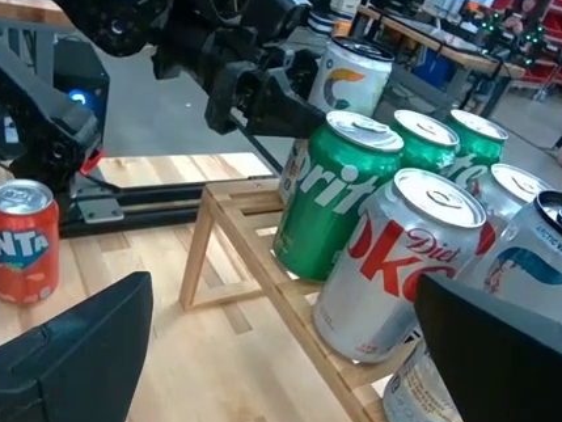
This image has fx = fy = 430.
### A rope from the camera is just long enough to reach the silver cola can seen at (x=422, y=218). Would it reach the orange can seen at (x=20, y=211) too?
no

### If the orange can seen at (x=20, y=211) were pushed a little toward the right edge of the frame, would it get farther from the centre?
no

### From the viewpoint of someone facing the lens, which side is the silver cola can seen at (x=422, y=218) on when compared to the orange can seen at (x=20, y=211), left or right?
left

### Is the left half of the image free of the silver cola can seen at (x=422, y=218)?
yes

